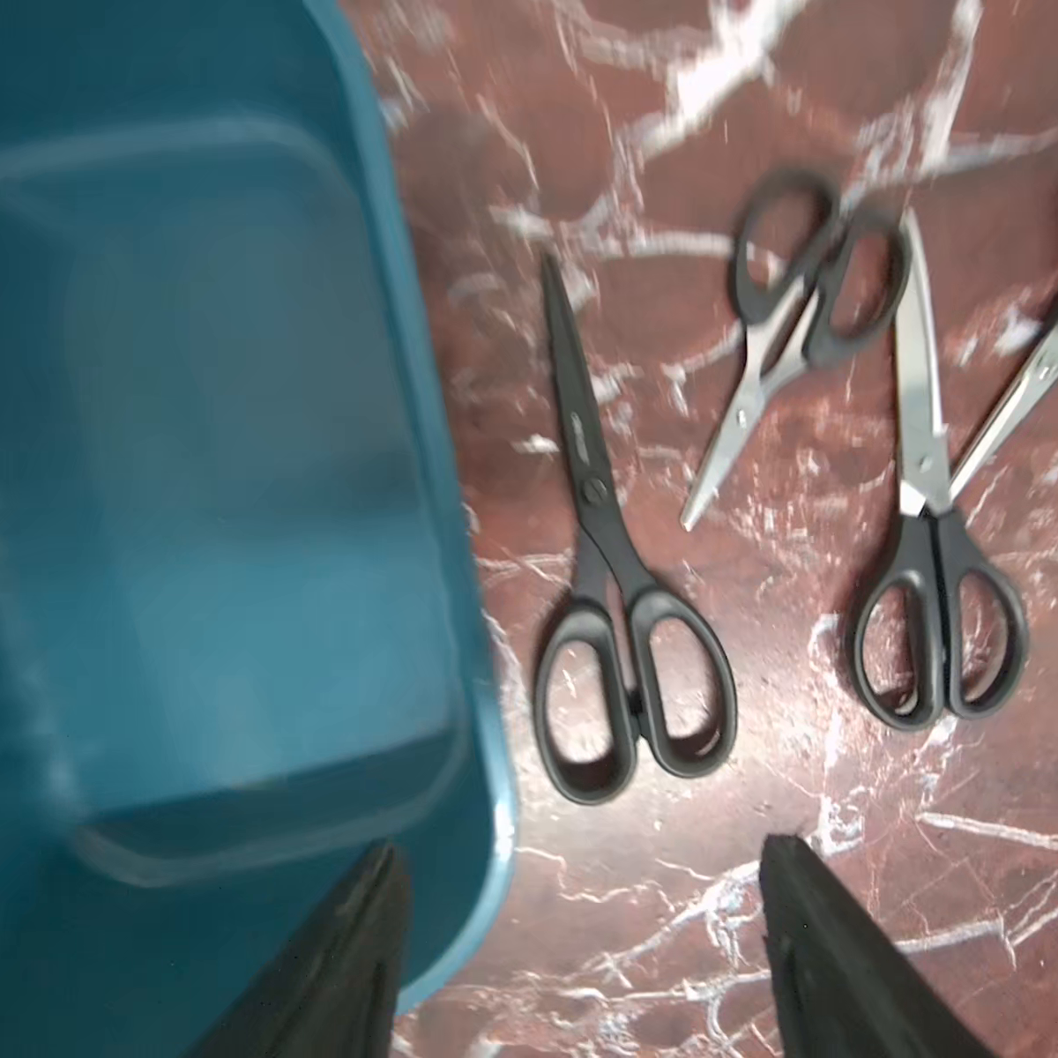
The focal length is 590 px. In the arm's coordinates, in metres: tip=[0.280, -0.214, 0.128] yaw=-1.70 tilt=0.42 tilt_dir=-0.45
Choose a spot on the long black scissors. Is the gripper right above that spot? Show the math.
Long black scissors: pixel (587, 780)
Spot straight below the gripper: (539, 655)
Offset right in the image ≈ 0.018 m
Offset up in the image ≈ -0.045 m
Image right, in the arm's axes = (cos(yaw), sin(yaw)) = (cos(-1.70), sin(-1.70)) = (-0.129, -0.992)
Image up, in the arm's axes = (-sin(yaw), cos(yaw)) = (0.992, -0.129)
Move = offset right × image right + offset up × image up = 0.018 × (-0.129, -0.992) + (-0.045) × (0.992, -0.129) = (-0.047, -0.012) m
Target = tip + move = (0.280, -0.214) + (-0.047, -0.012) = (0.233, -0.226) m
Distance to move = √((-0.047)² + (-0.012)²) = 0.049 m
Lined up (within 0.02 m)? 0.049 ≥ 0.02, so no
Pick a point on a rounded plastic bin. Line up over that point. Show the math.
Rounded plastic bin: pixel (117, 651)
Spot straight below the gripper: (539, 655)
Offset right in the image ≈ -0.135 m
Offset up in the image ≈ 0.007 m
Image right, in the arm's axes = (cos(yaw), sin(yaw)) = (cos(-1.70), sin(-1.70)) = (-0.129, -0.992)
Image up, in the arm's axes = (-sin(yaw), cos(yaw)) = (0.992, -0.129)
Move = offset right × image right + offset up × image up = -0.135 × (-0.129, -0.992) + 0.007 × (0.992, -0.129) = (0.024, 0.133) m
Target = tip + move = (0.280, -0.214) + (0.024, 0.133) = (0.304, -0.081) m
Distance to move = √(0.024² + 0.133²) = 0.135 m
Lined up before moving (within 0.02 m)? 0.135 ≥ 0.02, so no
